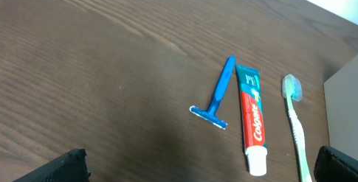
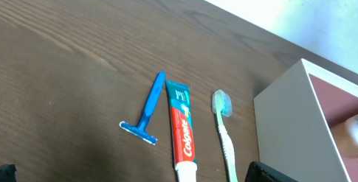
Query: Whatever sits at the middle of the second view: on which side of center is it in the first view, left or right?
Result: Right
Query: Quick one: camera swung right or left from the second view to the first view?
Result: Left
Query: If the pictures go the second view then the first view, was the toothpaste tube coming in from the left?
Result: Yes
